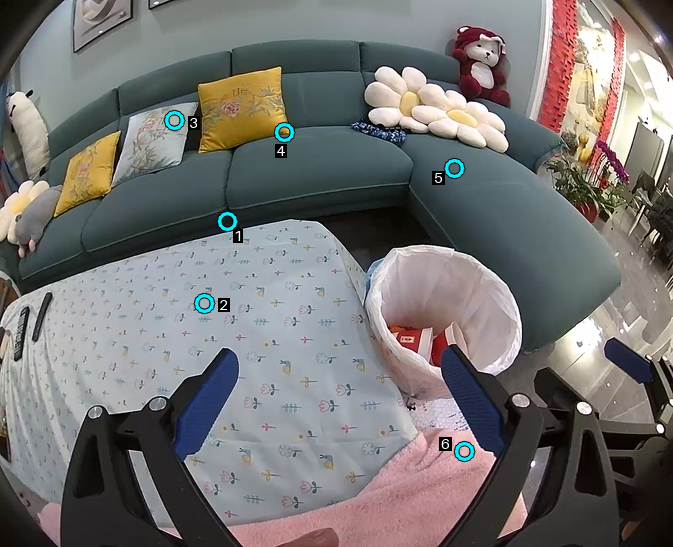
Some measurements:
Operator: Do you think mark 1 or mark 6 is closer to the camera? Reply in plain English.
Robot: Mark 6 is closer to the camera.
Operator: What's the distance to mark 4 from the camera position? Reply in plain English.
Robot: Roughly 40.2 inches from the viewpoint.
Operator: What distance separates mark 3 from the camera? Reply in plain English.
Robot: I'd say 34.5 inches.
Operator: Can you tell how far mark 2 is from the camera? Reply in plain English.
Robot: It's 15.6 inches away.
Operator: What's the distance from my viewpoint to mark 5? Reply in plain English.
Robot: That's 32.6 inches.
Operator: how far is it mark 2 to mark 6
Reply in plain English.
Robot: Roughly 17.4 inches in a straight line.
